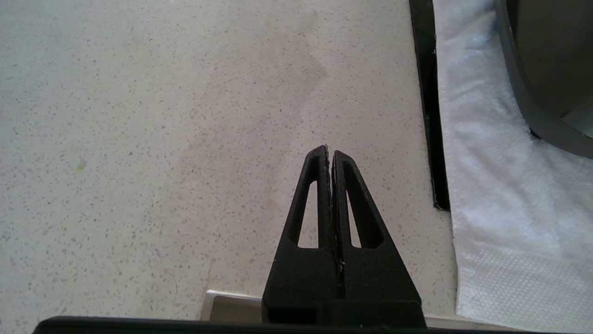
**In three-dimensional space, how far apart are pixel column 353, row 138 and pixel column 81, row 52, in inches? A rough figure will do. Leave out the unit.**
15

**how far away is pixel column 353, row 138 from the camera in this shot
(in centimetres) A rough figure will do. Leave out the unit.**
36

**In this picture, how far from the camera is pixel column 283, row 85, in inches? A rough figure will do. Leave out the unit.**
16

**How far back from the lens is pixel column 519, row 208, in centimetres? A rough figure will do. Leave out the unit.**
31

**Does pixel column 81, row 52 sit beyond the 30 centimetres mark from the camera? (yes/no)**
yes

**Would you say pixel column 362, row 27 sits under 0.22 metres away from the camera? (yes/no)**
no

